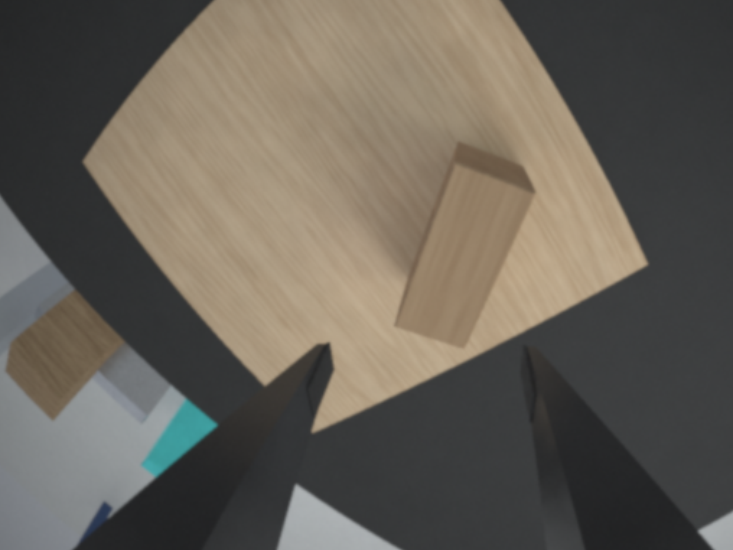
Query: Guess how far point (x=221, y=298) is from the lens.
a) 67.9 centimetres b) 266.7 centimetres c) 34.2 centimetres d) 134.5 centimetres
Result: c
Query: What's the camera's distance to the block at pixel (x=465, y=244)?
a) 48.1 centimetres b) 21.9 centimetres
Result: b
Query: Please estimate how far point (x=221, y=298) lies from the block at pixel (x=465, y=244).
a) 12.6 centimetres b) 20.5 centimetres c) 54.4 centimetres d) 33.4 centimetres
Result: b
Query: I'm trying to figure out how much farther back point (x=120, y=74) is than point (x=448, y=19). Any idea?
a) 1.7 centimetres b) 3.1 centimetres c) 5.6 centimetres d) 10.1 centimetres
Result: c
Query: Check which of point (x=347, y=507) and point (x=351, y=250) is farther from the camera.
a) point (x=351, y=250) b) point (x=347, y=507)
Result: b
